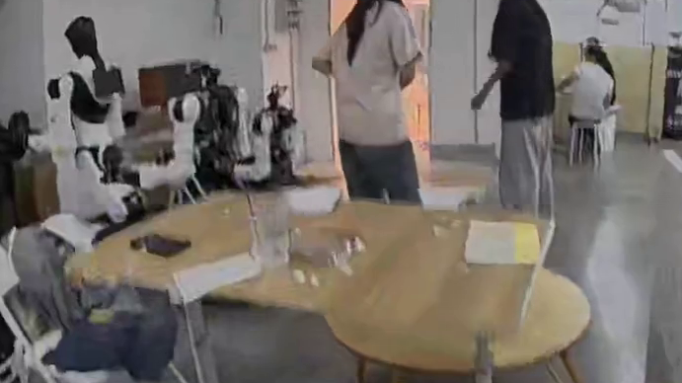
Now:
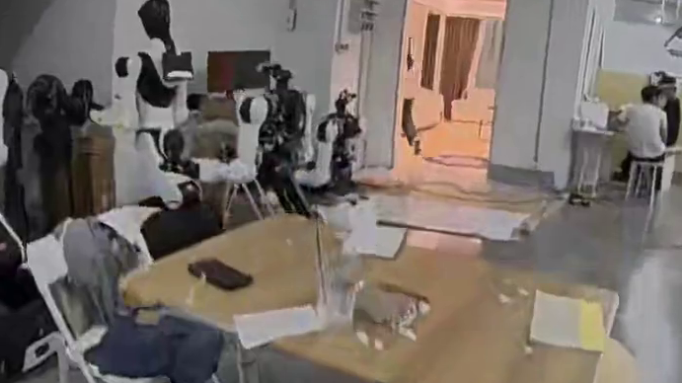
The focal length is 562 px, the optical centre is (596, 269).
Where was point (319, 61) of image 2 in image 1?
[249, 64]
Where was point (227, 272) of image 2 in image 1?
[165, 243]
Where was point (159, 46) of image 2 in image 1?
[88, 64]
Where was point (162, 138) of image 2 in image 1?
[101, 154]
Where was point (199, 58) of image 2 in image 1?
[130, 75]
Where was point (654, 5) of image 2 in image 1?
out of view
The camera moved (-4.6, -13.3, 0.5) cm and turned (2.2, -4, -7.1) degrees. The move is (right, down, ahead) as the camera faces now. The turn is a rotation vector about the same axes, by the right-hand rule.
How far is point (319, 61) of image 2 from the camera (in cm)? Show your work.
Same point in image 1: (249, 64)
Lens distortion: too large to triangulate
Depth ≈ 482.2 cm
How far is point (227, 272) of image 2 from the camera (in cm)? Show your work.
Same point in image 1: (165, 243)
Lens distortion: too large to triangulate
Depth ≈ 100.8 cm
